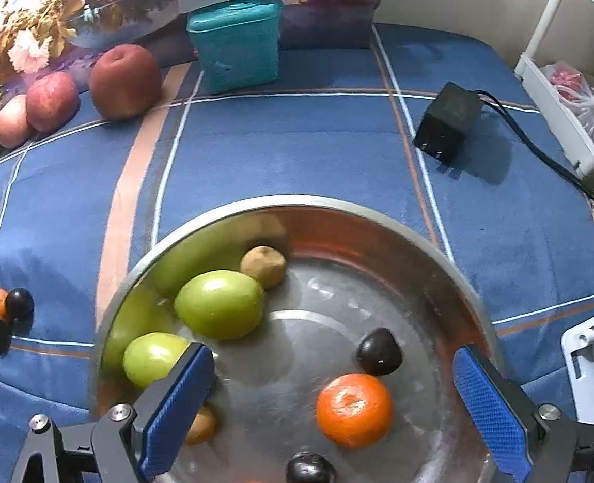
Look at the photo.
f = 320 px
(1) The steel bowl at (x=436, y=256) further away than the spot at (x=219, y=97)?
Solution: Nope
(2) Guess how far the spot at (x=369, y=338) is from the lens. Answer in centimeters.
Solution: 16.6 cm
(3) Is it the case that the spot at (x=460, y=124) is closer to the camera than the spot at (x=265, y=474)?
Solution: Nope
